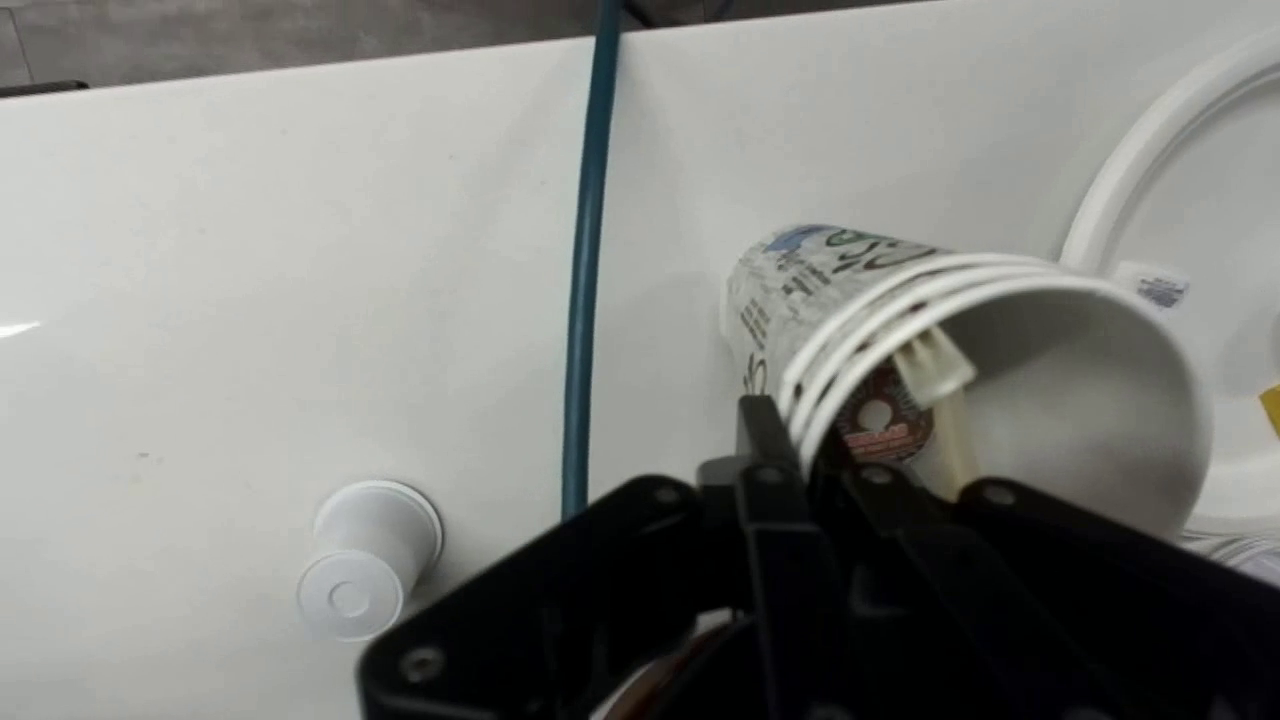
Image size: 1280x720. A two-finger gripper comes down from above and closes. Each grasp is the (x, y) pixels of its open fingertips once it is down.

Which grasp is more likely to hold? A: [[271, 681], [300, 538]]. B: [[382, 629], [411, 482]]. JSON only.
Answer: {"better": "B", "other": "finger_hits_object"}

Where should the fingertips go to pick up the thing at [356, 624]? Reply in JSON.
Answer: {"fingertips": [[291, 517], [446, 574]]}

